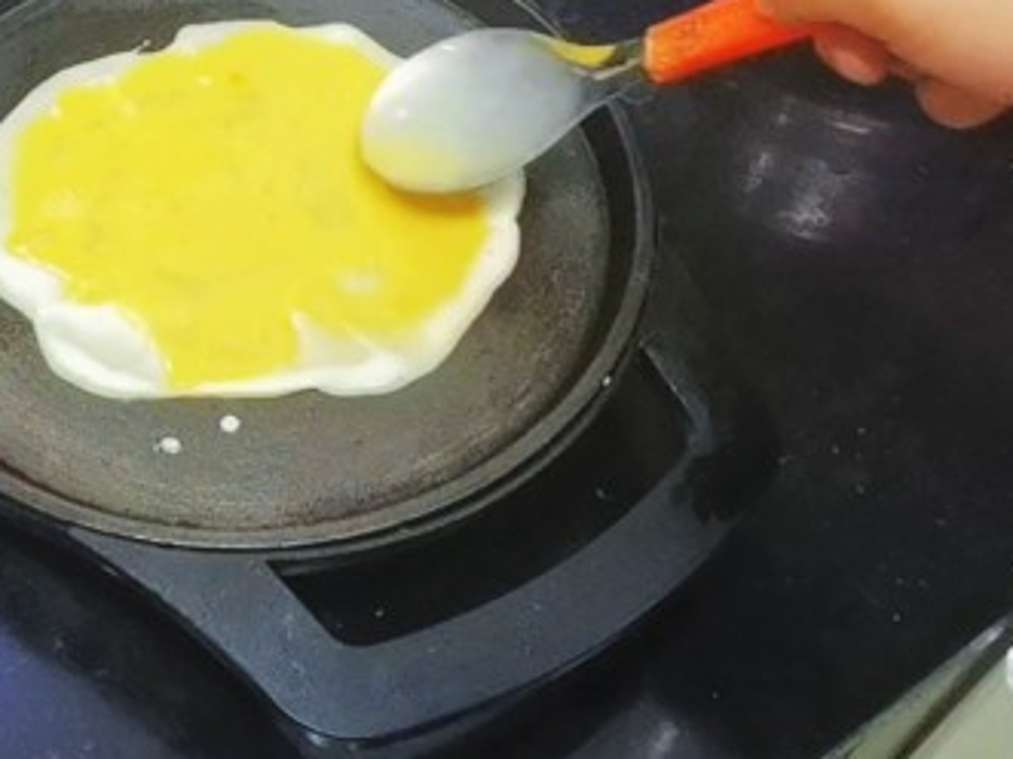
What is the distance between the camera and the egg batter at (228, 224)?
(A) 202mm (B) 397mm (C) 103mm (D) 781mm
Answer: D
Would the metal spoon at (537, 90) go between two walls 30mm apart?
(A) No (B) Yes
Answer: A
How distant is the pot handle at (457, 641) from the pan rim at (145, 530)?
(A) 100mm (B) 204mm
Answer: A
